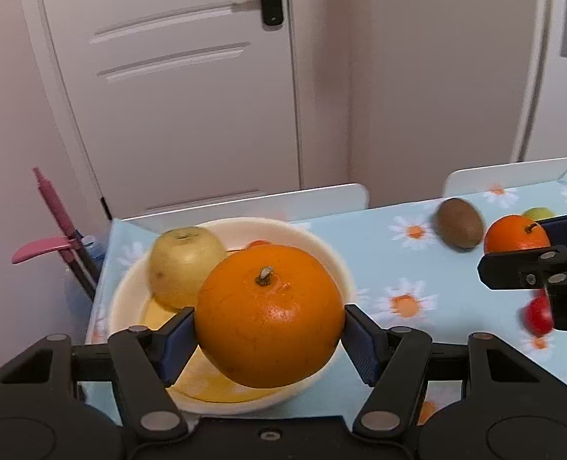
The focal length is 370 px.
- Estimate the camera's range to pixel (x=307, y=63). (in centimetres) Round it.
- It's about 113 cm away.
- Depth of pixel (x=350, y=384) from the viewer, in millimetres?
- 263 mm, roughly.
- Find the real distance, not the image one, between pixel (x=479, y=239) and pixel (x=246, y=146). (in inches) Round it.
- Somewhere around 41 in.
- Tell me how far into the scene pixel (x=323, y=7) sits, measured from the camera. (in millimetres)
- Estimated at 1020 mm.
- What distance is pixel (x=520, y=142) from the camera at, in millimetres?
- Its depth is about 494 mm.
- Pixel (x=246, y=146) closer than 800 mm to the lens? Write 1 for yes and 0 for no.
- 0
